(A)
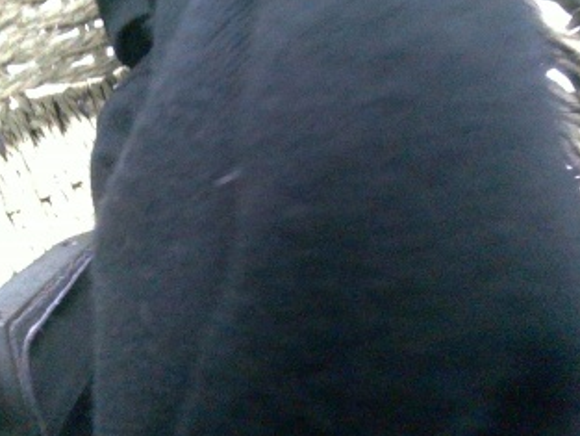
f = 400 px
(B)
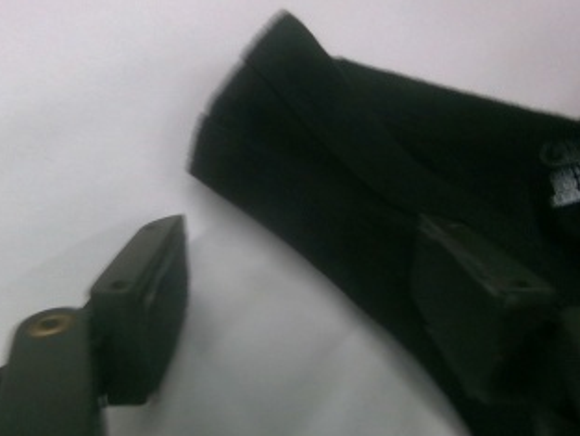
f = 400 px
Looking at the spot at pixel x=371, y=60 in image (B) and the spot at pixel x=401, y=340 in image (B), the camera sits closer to the spot at pixel x=401, y=340 in image (B).
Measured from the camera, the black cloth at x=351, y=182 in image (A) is 1.9 in away.
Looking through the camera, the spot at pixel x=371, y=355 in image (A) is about 1.9 in away.
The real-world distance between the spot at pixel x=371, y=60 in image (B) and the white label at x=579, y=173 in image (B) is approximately 3.4 in.
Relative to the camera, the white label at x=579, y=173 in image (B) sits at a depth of 4.8 in.
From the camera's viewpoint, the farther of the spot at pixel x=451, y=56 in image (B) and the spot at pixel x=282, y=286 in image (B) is the spot at pixel x=451, y=56 in image (B).
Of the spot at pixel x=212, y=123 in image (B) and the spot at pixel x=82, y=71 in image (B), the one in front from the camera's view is the spot at pixel x=212, y=123 in image (B).
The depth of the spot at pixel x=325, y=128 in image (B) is 4.0 in.
